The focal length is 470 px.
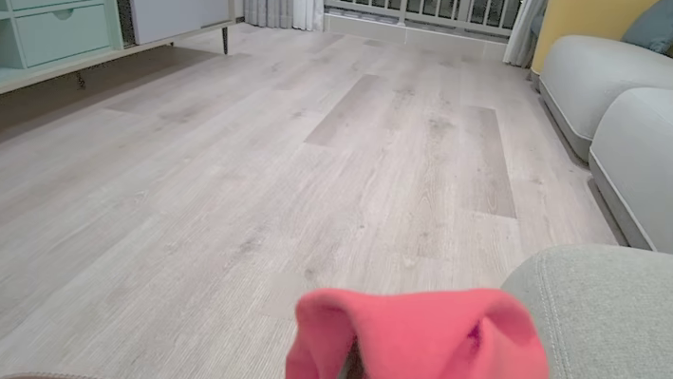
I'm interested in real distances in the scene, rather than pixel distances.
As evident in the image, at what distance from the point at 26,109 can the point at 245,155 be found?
847 millimetres

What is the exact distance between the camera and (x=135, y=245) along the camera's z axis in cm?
108.6

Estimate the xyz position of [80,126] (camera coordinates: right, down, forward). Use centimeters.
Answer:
(-85.0, -20.1, 171.6)

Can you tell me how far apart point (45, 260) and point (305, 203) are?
599mm

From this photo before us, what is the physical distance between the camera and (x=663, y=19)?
2.273m

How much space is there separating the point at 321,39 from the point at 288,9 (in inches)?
14.43

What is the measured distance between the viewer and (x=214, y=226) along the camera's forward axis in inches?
46.39

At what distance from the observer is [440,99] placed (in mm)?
2471

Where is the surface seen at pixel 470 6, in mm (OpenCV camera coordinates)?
(1107, -1495, 3986)

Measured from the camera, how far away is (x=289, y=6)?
381.2 cm

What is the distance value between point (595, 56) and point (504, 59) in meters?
1.830

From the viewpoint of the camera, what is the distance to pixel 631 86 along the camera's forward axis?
1.570 metres

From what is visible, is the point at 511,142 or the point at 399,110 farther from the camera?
the point at 399,110

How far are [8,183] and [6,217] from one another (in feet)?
0.617

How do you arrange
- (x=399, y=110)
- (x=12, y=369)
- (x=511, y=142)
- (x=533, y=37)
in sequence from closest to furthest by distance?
(x=12, y=369) → (x=511, y=142) → (x=399, y=110) → (x=533, y=37)

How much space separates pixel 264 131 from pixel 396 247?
0.846 meters

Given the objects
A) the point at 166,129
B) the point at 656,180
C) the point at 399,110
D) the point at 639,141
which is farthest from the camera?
the point at 399,110

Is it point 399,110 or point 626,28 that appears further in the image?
point 626,28

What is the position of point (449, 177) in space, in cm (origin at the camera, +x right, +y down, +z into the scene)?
(38.2, -4.0, 157.9)

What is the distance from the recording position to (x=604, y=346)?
1.143 ft

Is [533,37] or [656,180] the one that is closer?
[656,180]

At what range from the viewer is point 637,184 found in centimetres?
116.2

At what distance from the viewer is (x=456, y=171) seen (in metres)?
1.616
